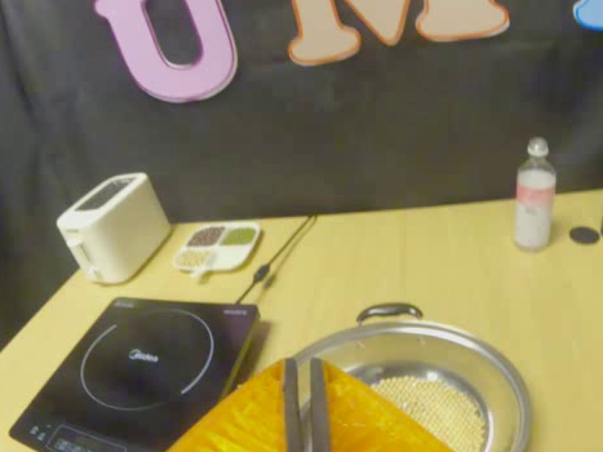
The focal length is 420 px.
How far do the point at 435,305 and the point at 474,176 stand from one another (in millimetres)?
315

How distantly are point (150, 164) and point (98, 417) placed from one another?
59.1cm

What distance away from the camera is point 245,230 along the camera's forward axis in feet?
2.65

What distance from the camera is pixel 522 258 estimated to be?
1.927 feet

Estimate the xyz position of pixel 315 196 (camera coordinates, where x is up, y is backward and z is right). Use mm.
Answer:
(64, -811, 28)

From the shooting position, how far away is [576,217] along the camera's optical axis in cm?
63.8

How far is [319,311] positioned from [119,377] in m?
0.30

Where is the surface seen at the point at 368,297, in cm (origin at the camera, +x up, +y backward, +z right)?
(-12.1, -59.9, 9.9)

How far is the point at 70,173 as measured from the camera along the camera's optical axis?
0.81m

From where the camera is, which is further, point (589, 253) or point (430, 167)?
point (430, 167)

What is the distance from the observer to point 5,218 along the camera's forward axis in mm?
831

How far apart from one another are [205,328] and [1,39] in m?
0.78

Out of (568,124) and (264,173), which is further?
(264,173)

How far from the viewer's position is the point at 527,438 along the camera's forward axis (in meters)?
0.28

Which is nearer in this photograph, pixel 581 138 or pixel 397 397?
pixel 397 397

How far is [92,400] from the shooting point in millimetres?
405

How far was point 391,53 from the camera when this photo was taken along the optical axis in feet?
1.99

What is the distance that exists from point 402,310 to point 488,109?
1.350 ft

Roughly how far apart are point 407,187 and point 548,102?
32.1 cm

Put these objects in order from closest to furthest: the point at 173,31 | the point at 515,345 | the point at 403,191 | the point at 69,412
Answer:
the point at 69,412
the point at 515,345
the point at 173,31
the point at 403,191

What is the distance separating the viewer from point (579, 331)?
0.43m

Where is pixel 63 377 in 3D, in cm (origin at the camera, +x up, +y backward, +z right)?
(-23.0, -44.0, -30.3)

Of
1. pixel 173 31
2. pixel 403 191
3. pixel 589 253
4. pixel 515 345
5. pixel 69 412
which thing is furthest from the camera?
pixel 403 191
